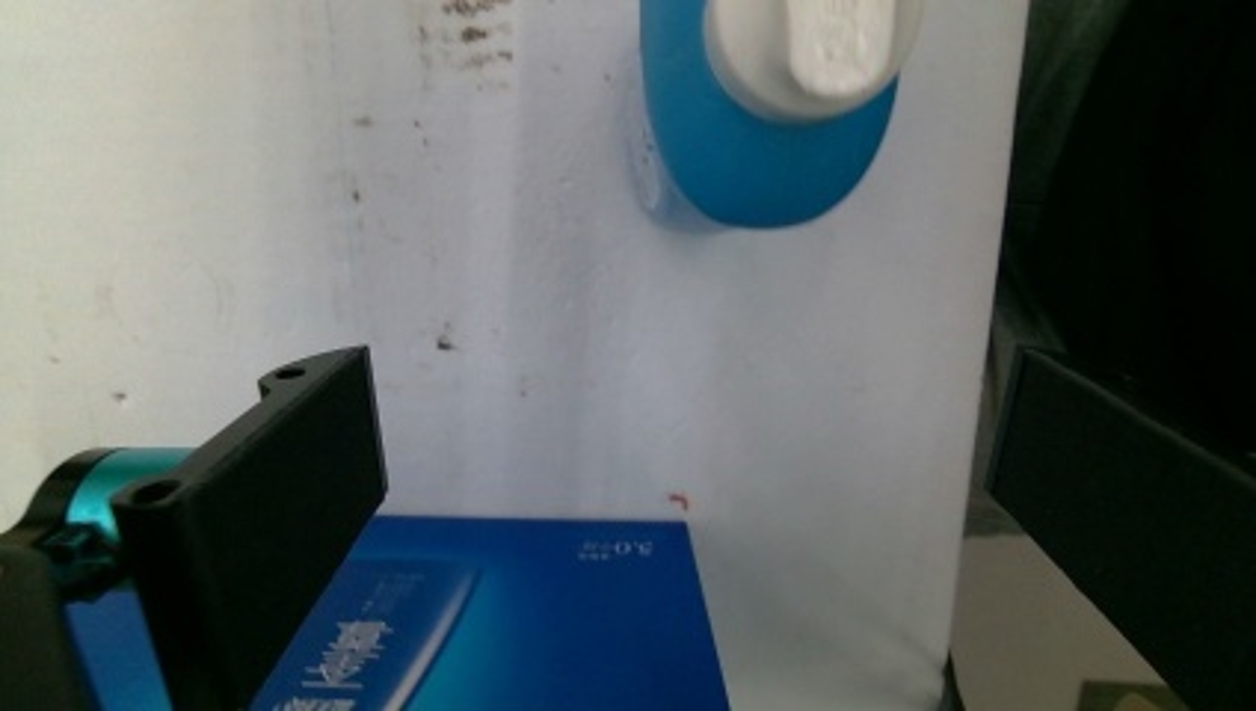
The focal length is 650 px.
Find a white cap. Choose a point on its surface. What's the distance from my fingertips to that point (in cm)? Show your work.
Where the fingertips would meet: pixel (683, 398), depth ≈ 11.4 cm
White cap: pixel (810, 54), depth ≈ 9.1 cm
Forward = object depth - fingertip depth = 9.1 - 11.4 = -2.3 cm
Right of the fingertips ≈ 1.6 cm
Down from the fingertips ≈ -5.0 cm
Straight-line distance = sqrt(forward^2 + right^2 + down^2) = sqrt((-2.3)^2 + 1.6^2 + (-5.0)^2) = 5.7 cm
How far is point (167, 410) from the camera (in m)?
0.30
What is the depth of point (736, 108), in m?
0.11
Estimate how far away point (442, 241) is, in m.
0.29
